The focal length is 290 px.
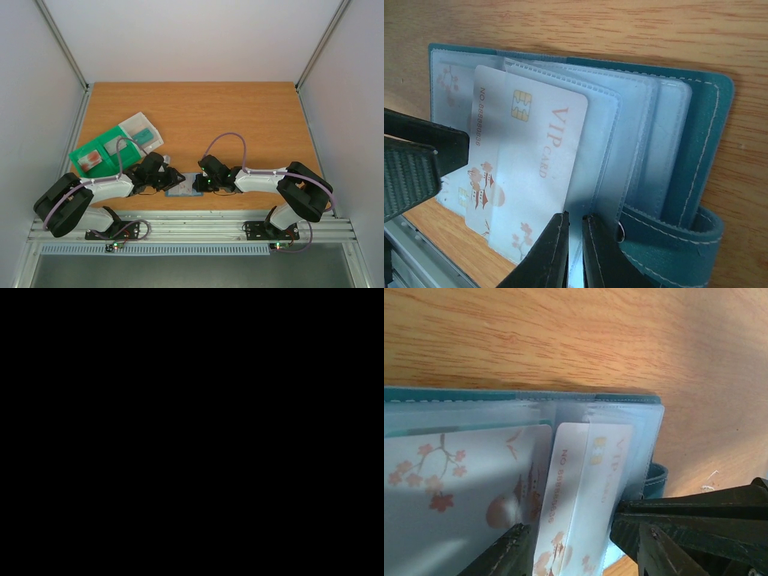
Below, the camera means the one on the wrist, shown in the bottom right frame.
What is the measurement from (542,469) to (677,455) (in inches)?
5.55

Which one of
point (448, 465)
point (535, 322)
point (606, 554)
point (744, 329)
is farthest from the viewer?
point (744, 329)

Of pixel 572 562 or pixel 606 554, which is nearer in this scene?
pixel 572 562

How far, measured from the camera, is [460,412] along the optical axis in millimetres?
75

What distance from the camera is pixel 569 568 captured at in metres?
0.122

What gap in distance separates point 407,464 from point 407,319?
0.036 meters

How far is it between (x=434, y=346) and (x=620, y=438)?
79 millimetres

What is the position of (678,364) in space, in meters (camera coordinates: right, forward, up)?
(0.065, 0.178, 0.042)

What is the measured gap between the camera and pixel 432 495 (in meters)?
0.073

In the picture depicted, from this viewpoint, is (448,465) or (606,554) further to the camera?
(606,554)

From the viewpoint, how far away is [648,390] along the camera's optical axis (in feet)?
0.526

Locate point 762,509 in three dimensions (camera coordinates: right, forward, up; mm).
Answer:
(91, 134, -38)

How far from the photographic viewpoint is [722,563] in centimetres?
14.2

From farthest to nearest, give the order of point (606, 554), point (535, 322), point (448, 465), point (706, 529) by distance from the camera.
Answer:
point (606, 554)
point (706, 529)
point (535, 322)
point (448, 465)

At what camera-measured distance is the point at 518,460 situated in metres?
0.092

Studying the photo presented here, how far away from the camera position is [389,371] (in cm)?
7.1

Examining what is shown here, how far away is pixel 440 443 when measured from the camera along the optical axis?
7.2 centimetres

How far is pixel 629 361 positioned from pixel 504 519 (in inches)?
3.70

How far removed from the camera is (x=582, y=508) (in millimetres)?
119

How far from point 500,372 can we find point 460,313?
20 mm

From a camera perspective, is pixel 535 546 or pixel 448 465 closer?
pixel 448 465

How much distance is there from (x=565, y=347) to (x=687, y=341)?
0.104m

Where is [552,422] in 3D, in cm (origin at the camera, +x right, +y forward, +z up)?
(-0.8, 10.0, 0.3)
